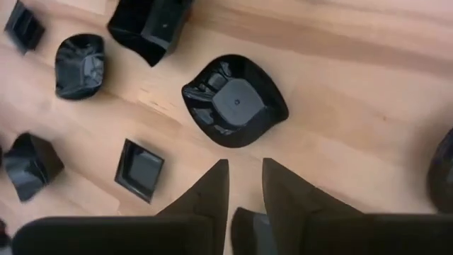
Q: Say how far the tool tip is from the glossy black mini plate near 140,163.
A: Around 22.0 centimetres.
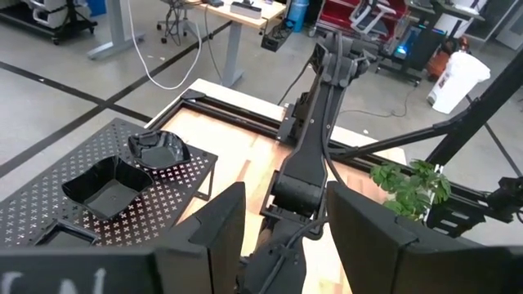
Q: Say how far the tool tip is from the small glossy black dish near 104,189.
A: Around 37.4 centimetres.
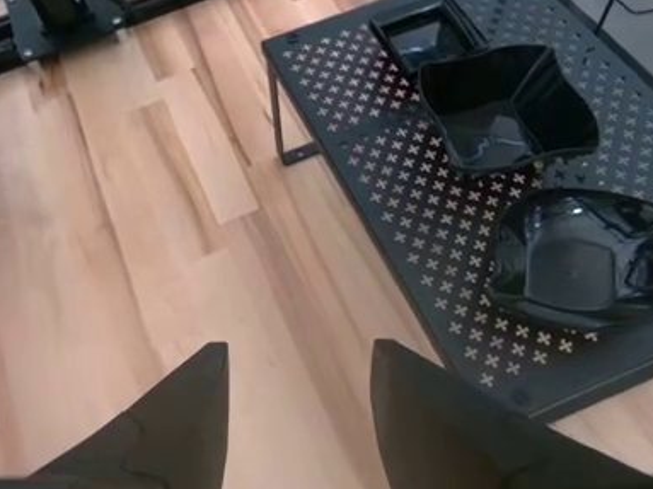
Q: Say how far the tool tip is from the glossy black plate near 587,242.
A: Around 25.9 centimetres.
